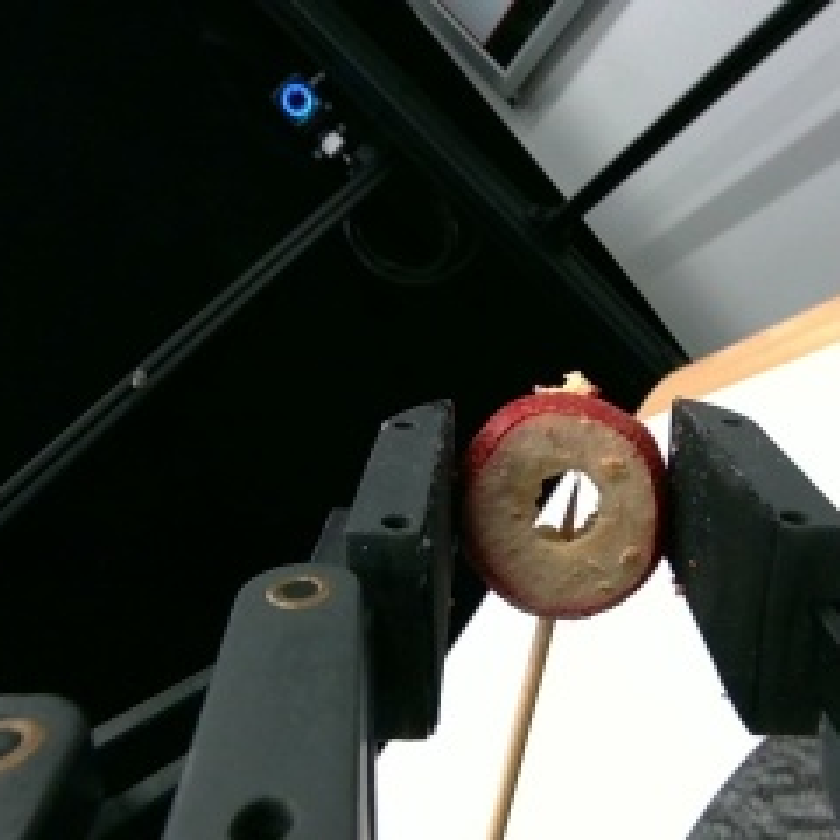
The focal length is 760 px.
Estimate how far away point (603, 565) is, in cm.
9.8
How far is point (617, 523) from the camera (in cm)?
9.8
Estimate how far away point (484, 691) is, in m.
0.44
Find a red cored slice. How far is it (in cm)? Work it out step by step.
Position in the image: (558, 432)
Endpoints: (565, 386), (565, 614)
Size in pixels = 614 - 386 = 228 px
Real size ≈ 3.0 cm
Depth = focal length * real size / size in pixels = 760 * 3.0 / 228 = 10.0 cm
